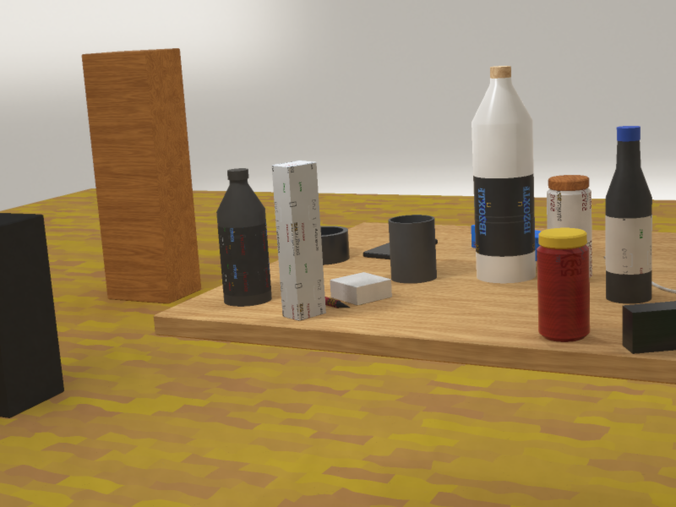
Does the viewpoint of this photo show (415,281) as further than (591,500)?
No

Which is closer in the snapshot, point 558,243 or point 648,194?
point 558,243

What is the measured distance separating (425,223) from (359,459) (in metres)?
1.237

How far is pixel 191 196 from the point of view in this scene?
4432 millimetres

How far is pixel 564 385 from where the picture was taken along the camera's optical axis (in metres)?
3.112

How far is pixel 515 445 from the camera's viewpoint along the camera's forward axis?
2.702 metres

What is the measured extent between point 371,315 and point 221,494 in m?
1.235

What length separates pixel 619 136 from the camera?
1.388 metres

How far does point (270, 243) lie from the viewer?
540.7cm

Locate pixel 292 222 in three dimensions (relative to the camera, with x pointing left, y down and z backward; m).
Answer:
(0.059, -0.040, -1.398)

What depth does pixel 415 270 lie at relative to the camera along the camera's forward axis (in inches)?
62.48

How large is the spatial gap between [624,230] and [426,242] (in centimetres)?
30.8

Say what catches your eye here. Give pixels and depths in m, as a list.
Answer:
- bottle (504, 183): 1.528 m
- mug (412, 248): 1.580 m

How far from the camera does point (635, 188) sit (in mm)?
1385

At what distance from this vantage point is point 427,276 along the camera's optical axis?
1.594 meters

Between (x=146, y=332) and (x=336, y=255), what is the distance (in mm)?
2310

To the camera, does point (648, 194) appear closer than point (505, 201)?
Yes

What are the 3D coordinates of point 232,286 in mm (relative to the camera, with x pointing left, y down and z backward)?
(150, 46, -1516)
